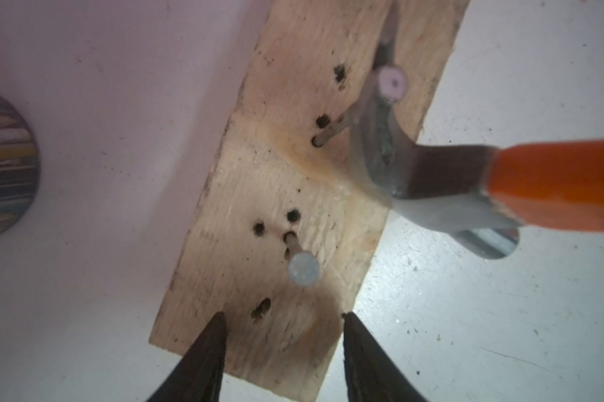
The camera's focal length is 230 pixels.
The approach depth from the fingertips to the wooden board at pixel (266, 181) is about 2.7 centimeters.
